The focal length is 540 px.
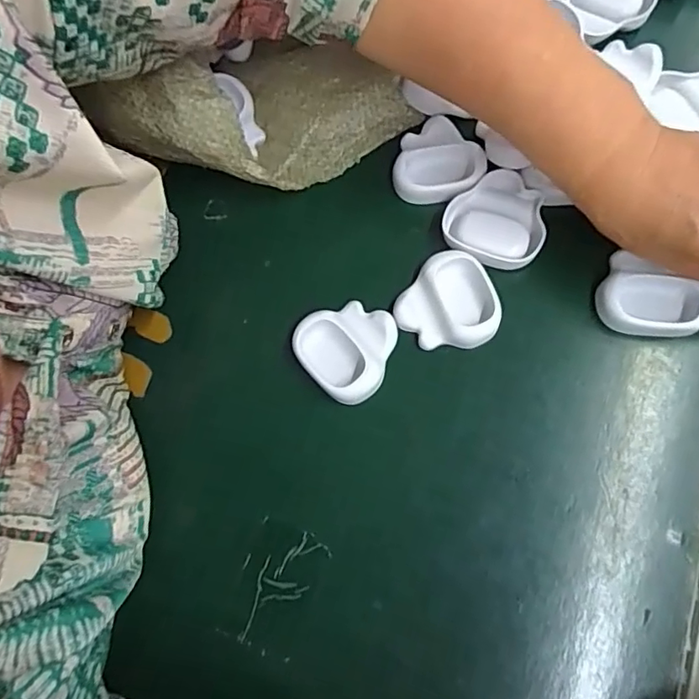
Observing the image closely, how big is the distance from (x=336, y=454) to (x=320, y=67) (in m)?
0.27

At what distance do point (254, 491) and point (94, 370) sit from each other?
11.6cm

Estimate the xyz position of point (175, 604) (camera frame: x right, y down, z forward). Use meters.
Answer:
(-0.099, 0.145, 0.309)

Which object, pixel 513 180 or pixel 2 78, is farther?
pixel 513 180

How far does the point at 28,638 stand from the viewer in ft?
0.63

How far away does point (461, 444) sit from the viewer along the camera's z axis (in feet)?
1.08

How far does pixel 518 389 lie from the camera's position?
13.23 inches

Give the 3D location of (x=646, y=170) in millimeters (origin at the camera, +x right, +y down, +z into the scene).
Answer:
(151, -91, 276)

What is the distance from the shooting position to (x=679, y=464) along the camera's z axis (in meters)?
0.31

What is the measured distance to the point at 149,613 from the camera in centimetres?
30.6

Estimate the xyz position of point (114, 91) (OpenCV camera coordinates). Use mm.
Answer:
(-144, -158, 333)

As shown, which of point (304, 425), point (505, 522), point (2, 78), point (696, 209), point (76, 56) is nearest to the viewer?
point (2, 78)

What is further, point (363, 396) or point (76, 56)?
point (363, 396)

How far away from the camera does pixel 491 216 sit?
14.04 inches

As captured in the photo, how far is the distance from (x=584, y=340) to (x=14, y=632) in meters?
0.32

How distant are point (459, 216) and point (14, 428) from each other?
0.28 m

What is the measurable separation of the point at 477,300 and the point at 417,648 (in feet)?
0.67

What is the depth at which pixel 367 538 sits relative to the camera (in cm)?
31.6

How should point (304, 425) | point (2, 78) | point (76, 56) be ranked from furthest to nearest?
1. point (304, 425)
2. point (76, 56)
3. point (2, 78)

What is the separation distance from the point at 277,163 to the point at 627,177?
23.1 centimetres

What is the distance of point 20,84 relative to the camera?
0.636ft

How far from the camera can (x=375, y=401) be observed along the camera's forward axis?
13.51 inches

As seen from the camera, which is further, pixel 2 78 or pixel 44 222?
pixel 44 222
